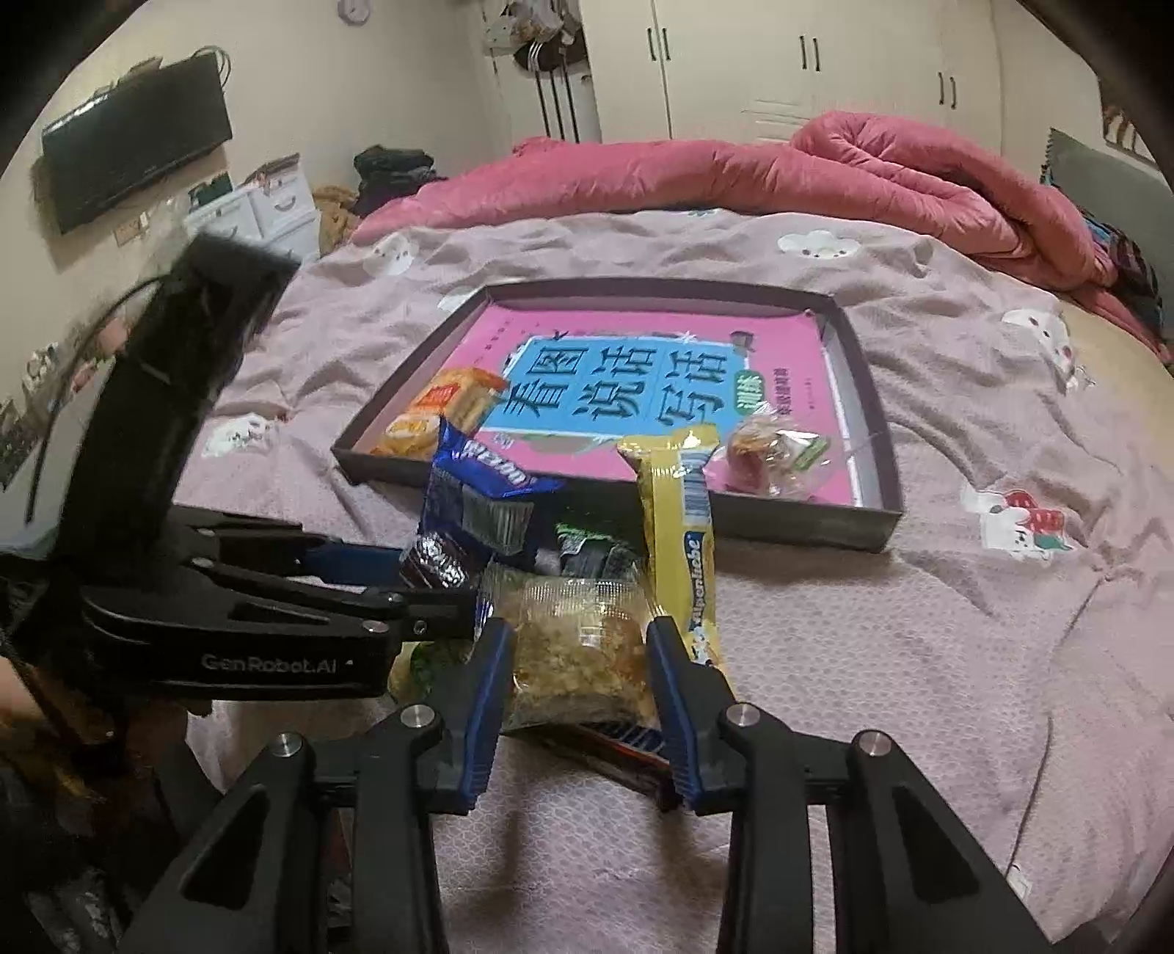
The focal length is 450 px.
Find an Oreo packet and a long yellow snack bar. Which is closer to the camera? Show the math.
Oreo packet: at (483, 501), depth ≈ 17.6 cm
Long yellow snack bar: at (670, 481), depth ≈ 14.5 cm
Compare the depths: 14.5 < 17.6
Closer: long yellow snack bar
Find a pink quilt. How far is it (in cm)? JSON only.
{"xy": [862, 177], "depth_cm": 48.2}
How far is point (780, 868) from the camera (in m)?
0.042
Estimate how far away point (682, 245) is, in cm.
39.1
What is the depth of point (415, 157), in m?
1.590
